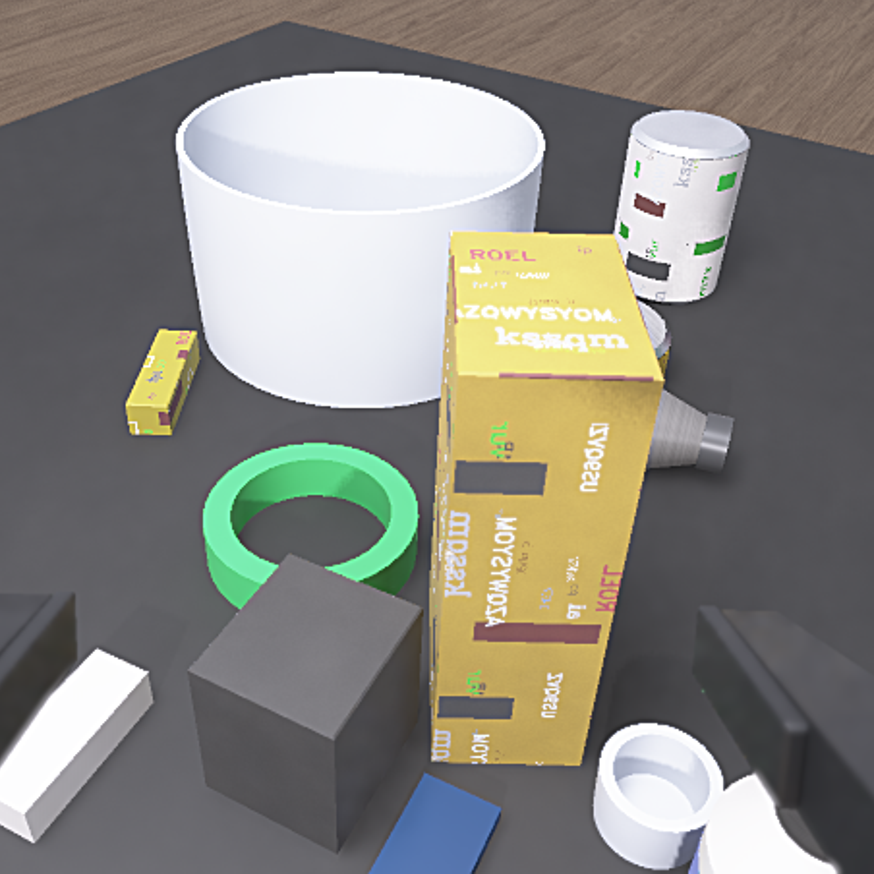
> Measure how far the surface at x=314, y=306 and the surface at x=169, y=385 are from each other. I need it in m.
0.09
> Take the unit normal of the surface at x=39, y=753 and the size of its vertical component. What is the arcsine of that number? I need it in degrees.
90
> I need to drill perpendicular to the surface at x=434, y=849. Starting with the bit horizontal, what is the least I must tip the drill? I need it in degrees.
90
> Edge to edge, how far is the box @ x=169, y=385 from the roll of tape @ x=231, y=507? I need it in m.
0.07
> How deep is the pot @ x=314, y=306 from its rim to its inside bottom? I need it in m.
0.12
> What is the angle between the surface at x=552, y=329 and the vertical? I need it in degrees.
90
